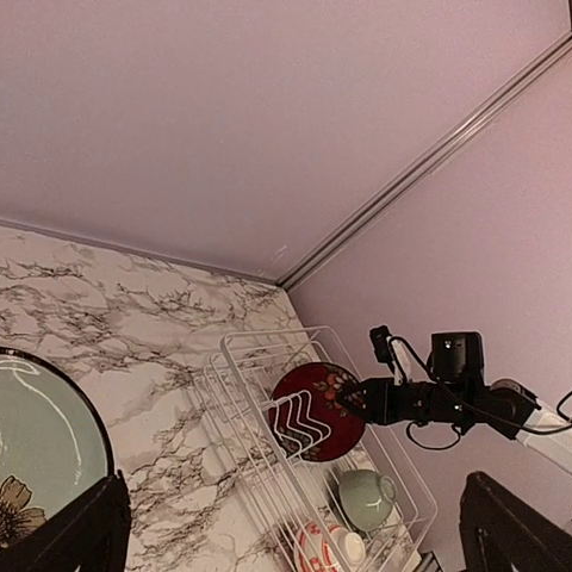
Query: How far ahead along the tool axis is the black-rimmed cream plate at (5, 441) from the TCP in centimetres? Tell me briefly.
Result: Looks like 16.0 cm.
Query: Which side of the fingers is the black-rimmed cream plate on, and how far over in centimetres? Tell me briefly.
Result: From here, 28.5 cm left.
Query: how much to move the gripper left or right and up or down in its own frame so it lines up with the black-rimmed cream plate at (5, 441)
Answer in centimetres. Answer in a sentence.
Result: You'd move 28.5 cm left and 17.6 cm down.
